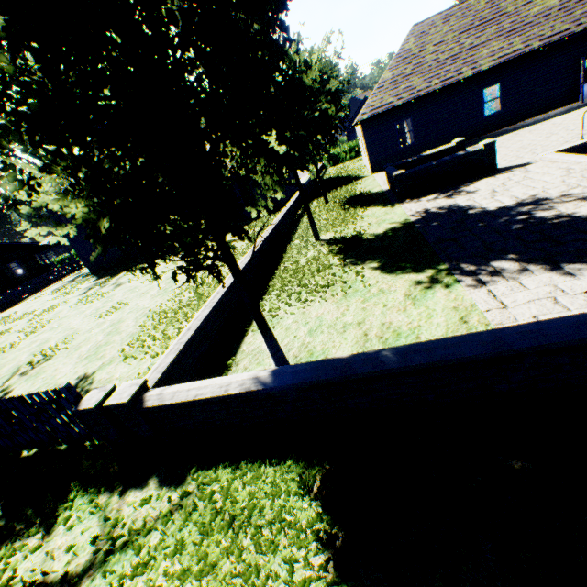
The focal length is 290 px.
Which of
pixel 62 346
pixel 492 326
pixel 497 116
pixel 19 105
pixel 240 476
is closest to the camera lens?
pixel 19 105

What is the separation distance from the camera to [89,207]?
12.2 feet

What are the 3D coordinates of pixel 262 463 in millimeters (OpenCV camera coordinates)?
(-369, 2045, 3527)

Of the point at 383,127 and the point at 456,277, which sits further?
the point at 383,127

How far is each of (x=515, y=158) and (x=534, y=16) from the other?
13.1m

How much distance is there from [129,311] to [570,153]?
17.2 metres

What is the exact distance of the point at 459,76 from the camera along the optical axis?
17.3 m

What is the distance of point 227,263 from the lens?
3980 millimetres

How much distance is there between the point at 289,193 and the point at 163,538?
2541cm

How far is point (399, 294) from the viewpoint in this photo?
582 centimetres

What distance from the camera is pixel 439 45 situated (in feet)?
61.5

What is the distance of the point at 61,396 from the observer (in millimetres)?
4539

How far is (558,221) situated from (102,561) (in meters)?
9.30

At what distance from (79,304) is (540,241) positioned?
20128 millimetres

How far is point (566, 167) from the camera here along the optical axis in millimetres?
8672

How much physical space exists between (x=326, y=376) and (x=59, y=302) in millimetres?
23195

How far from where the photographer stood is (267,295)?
26.6 feet

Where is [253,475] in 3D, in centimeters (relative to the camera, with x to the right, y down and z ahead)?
(-47, 215, 346)

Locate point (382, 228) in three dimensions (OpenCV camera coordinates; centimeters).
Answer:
(294, -213, 966)

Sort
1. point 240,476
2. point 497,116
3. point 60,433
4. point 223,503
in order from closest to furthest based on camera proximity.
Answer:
point 223,503
point 240,476
point 60,433
point 497,116

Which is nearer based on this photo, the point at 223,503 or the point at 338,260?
the point at 223,503

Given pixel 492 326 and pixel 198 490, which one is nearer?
pixel 198 490

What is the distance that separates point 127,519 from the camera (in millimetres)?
3566
